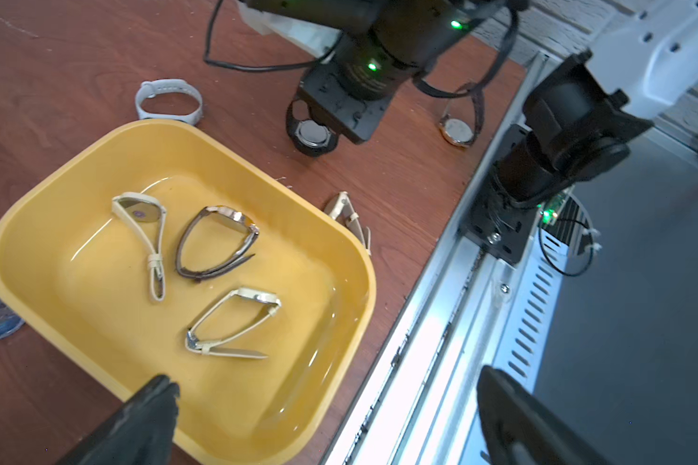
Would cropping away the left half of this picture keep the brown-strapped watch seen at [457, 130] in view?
Yes
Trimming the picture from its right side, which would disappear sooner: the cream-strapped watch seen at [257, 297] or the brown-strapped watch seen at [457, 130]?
The brown-strapped watch
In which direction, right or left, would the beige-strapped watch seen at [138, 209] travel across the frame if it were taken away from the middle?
Left
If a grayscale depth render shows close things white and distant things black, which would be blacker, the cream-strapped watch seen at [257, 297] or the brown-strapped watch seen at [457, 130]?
The brown-strapped watch
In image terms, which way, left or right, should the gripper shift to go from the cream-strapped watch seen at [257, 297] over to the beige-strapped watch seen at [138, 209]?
Left
